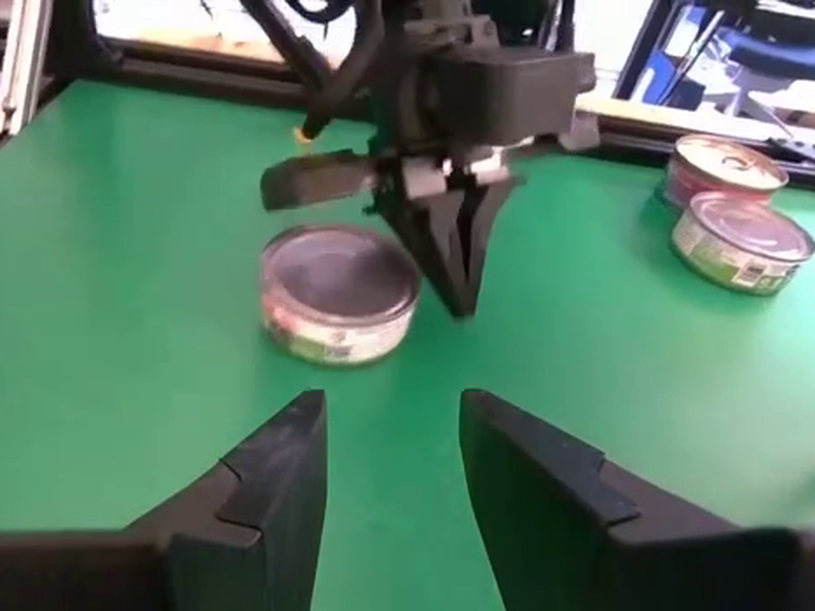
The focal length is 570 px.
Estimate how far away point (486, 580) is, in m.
0.226
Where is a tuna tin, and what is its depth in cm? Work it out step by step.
Location: (339, 290)
Edge pixels: (260, 295), (417, 295)
Size in the image = 417 − 260 = 157 px
Real size ≈ 8.1 cm
Distance from the camera = focal length × real size / size in the image = 570 × 8.1 / 157 = 29.4 cm
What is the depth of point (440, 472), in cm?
26.0
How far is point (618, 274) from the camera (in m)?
0.404
